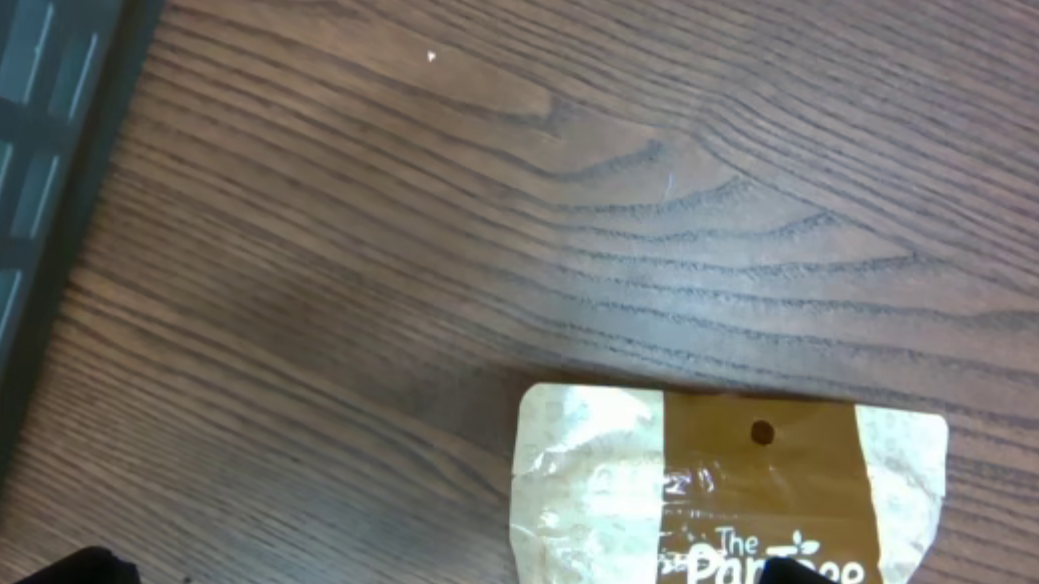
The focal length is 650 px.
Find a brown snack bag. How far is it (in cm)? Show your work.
Pixel: (680, 487)
Edges: (515, 548), (910, 575)
Size in the image = sqrt((910 - 515)**2 + (575 - 548)**2) = 396 px
Real size ~ 12.4 cm
Distance = focal length * real size / size in the image = 650 * 12.4 / 396 = 20.4 cm
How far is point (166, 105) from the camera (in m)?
0.232
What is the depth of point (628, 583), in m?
0.193
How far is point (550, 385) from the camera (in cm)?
22.3
